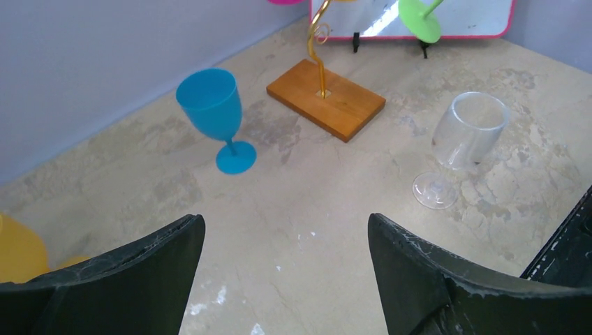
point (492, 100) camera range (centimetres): 33
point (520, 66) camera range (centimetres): 61
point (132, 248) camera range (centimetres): 10
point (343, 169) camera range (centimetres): 51
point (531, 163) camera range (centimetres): 48
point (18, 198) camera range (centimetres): 54
